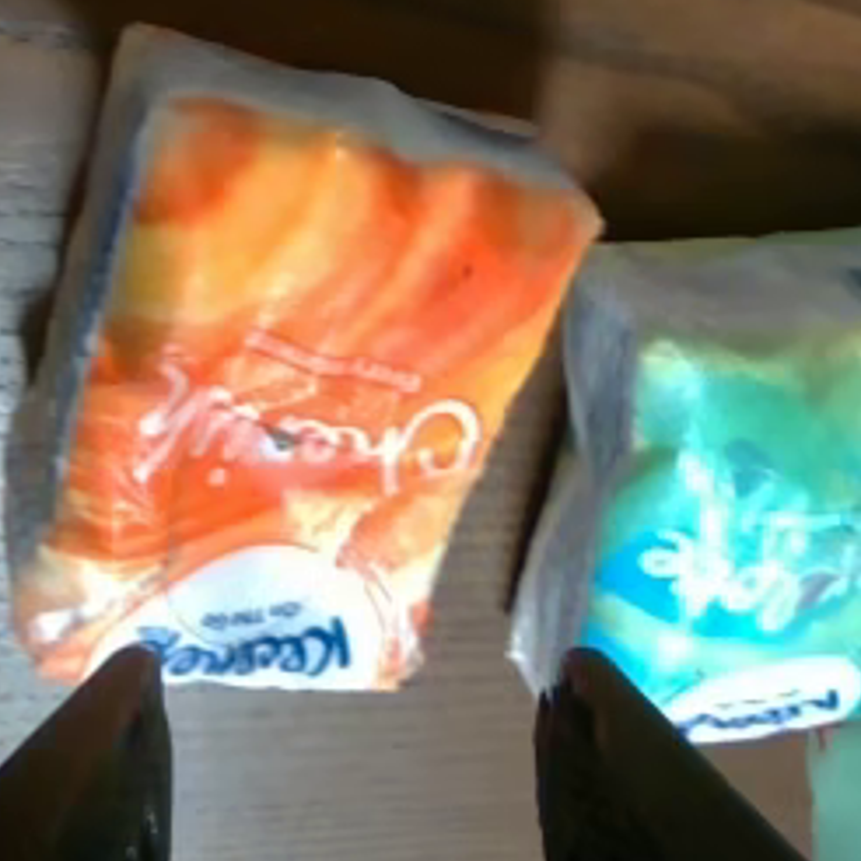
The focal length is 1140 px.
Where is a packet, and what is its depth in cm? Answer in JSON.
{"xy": [768, 355], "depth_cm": 12.7}
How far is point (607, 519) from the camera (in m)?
0.139
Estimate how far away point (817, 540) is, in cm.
13.4
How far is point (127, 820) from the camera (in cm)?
8.5
